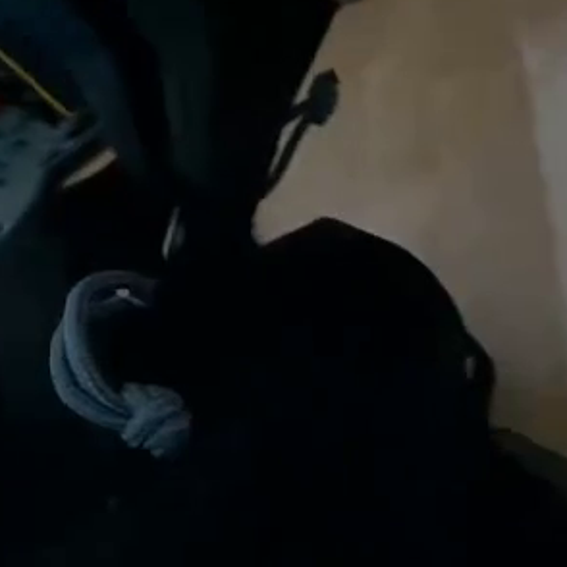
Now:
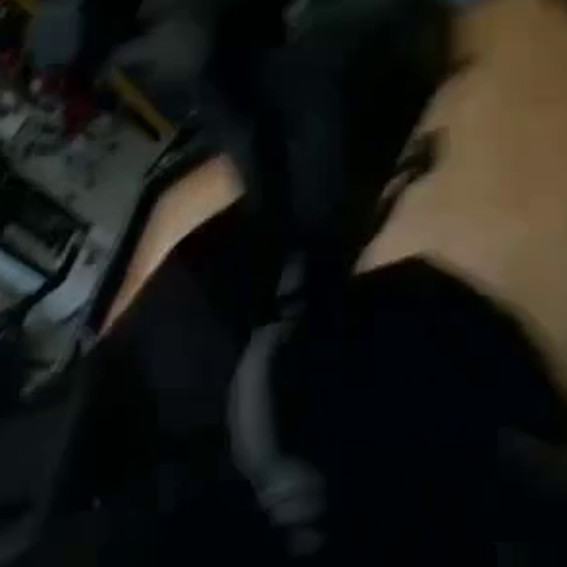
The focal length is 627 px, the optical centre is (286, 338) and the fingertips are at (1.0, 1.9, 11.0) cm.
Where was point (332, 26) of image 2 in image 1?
out of view
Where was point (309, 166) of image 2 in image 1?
[183, 100]
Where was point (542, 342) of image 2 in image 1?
[454, 302]
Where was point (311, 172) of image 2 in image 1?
[185, 107]
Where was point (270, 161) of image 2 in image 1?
[143, 101]
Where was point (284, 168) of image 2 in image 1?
[161, 111]
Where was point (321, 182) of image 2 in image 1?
[196, 118]
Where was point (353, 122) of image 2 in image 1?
[227, 44]
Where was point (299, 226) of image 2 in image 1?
[182, 179]
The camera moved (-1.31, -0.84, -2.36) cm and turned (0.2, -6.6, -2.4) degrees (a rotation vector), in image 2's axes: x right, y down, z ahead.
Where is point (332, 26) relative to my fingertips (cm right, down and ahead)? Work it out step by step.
Match in image 1: out of view, so can't triangulate
Estimated depth ≈ 15.2 cm
Right of the camera = (x - centre x) × depth / focal length = (332 - 286) × 15.2 / 627 = 1.1 cm
Down from the camera = (y - centre y) × depth / focal length = (26 - 338) × 15.2 / 627 = -7.6 cm
Offset = (right, down, depth) - fingertips = (1.1, -7.6, 15.2) - (1.0, 1.9, 11.0) = (0.1, -9.5, 4.2) cm
Between the fingers? no
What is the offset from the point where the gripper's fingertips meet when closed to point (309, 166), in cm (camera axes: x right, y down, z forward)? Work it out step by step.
Match in image 1: (183, 100)
Lens distortion: small
With the camera's turn undone = (183, 100) rotated by (-0.2, 6.6, 2.4) degrees = (266, 103)
Shift in y = 103 - 166 = -63 px
Pixels from centre = 103 - 338 = -235 px
Depth = (focal length × move down - pixels from centre × move ahead) / shift = (627 × (-0.84) - (-235) × (-2.36)) / (-63) = (-526.68 - 554.6) / (-63) = -1081.28 / (-63) = 17.2 cm
Right of the camera = (x - centre x) × depth / focal length = (309 - 286) × 17.2 / 627 = 0.6 cm
Down from the camera = (y - centre y) × depth / focal length = (166 - 338) × 17.2 / 627 = -4.7 cm
Offset = (right, down, depth) - fingertips = (0.6, -4.7, 17.2) - (1.0, 1.9, 11.0) = (-0.4, -6.6, 6.2) cm
Between the fingers? no
